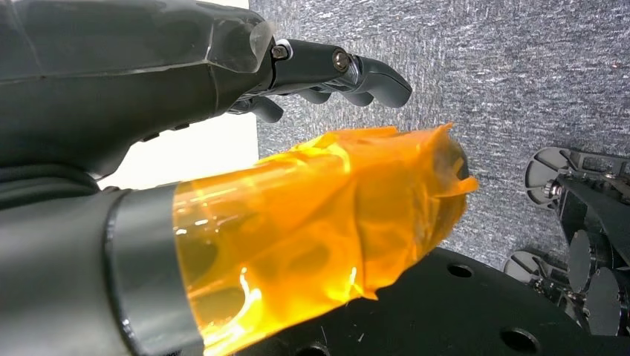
<question>What's the distance to the spot at (570, 129) from the camera position? Answer in cm. No need to be exact. Return JSON.</question>
<answer>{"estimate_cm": 29}</answer>
<question>Which of the spot at (336, 15) and the spot at (546, 165) is at the greater distance from the camera? Return JSON.</question>
<answer>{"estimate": "spot at (336, 15)"}</answer>
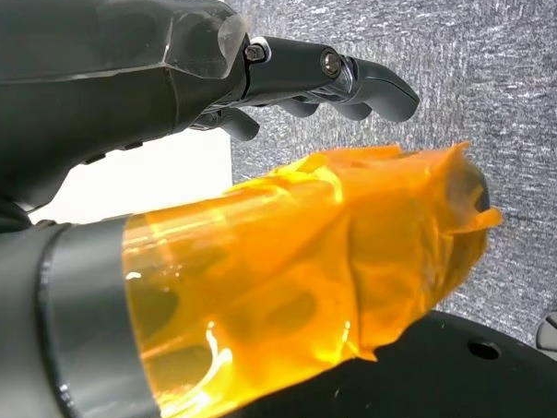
<question>What's the distance to the spot at (526, 38) from the camera position? Answer in cm. No need to be exact. Return JSON.</question>
<answer>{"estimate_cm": 31}</answer>
